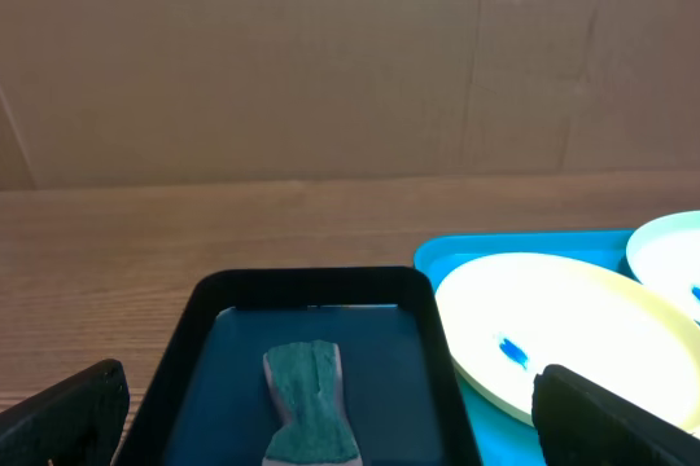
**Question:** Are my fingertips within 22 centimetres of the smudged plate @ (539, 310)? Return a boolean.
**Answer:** False

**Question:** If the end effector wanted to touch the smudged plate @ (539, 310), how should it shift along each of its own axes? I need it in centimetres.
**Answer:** right: 17.5, down: 14.0, forward: 21.7

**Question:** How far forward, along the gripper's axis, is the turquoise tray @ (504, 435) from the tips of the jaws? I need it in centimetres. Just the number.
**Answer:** 10.8

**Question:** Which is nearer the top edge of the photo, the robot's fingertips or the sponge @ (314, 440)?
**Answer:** The robot's fingertips

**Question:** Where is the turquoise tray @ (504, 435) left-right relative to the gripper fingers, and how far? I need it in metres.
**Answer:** right: 0.108

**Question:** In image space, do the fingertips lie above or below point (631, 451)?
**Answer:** Above

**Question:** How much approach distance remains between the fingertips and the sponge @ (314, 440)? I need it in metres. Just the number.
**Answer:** 0.088

